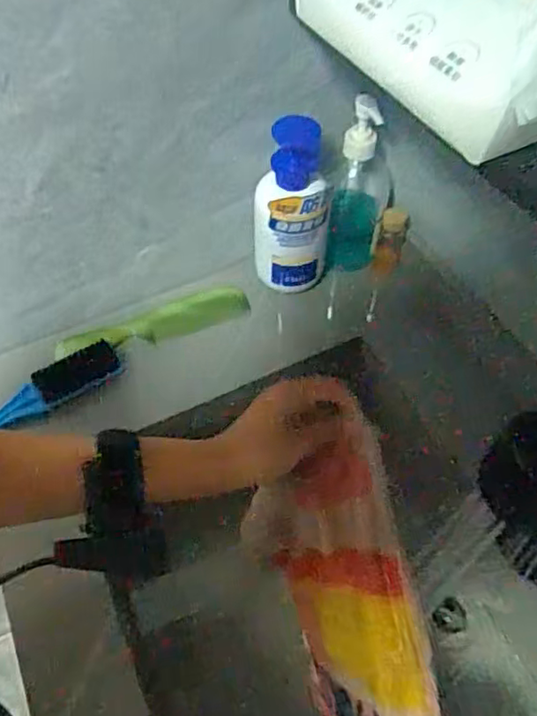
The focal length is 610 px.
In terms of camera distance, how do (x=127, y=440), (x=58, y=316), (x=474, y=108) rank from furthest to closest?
(x=58, y=316) > (x=127, y=440) > (x=474, y=108)

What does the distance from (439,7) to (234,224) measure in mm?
323

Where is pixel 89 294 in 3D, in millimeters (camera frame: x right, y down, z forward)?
(-186, -66, 617)

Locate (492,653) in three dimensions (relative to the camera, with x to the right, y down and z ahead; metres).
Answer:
(0.207, 0.275, 0.607)

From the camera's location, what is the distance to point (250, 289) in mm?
710

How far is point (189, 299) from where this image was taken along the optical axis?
65.4cm

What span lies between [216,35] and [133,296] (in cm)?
28.4

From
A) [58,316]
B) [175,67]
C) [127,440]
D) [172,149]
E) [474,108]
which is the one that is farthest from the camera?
[58,316]

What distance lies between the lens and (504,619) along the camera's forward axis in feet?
2.00

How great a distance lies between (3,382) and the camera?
640 mm

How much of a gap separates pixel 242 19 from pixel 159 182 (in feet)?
0.51

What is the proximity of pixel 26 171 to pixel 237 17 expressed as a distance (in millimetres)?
208

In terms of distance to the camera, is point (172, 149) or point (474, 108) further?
point (172, 149)

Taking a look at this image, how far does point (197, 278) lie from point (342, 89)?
249 mm

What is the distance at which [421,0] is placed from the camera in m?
0.36

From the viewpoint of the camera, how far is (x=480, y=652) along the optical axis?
610 millimetres

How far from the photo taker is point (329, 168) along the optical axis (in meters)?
0.61

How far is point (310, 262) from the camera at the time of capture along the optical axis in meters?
0.62

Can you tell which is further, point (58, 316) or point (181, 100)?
point (58, 316)

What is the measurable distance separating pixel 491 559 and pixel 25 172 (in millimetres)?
555

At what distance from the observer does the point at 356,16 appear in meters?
0.38

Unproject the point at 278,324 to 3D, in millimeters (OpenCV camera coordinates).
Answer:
(11, -41, 732)
